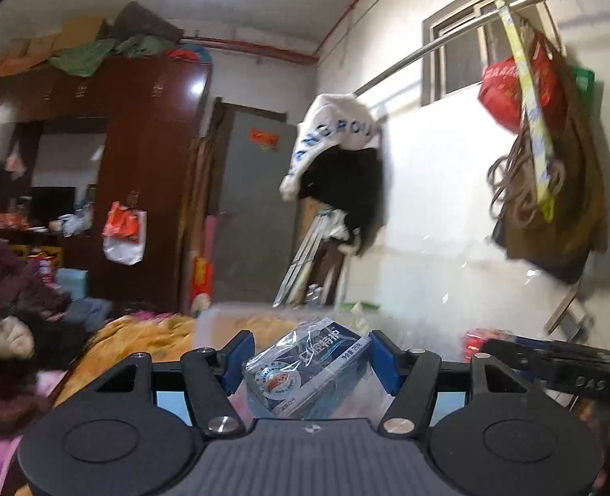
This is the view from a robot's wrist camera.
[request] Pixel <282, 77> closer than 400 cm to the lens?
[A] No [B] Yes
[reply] [B] Yes
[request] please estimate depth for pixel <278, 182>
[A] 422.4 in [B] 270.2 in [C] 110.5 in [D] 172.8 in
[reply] [C] 110.5 in
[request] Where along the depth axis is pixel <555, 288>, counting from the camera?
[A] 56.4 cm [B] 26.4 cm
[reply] [A] 56.4 cm
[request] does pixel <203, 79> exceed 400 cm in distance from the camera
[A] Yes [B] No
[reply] [B] No
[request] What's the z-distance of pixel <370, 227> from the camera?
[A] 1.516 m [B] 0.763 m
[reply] [A] 1.516 m
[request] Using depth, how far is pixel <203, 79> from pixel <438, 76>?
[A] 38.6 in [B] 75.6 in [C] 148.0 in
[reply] [B] 75.6 in
